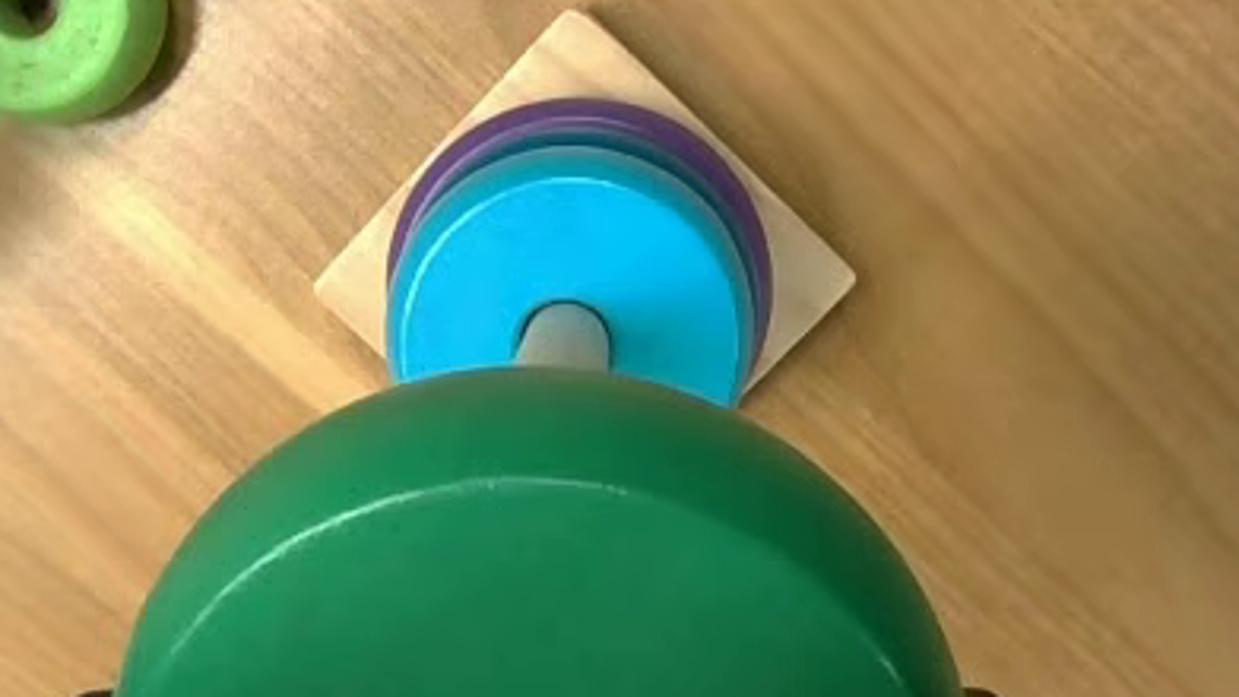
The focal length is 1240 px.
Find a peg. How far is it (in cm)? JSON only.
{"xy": [562, 337], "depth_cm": 19.5}
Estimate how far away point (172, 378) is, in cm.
29.5
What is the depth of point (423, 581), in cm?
7.9
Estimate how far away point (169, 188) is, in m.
0.285
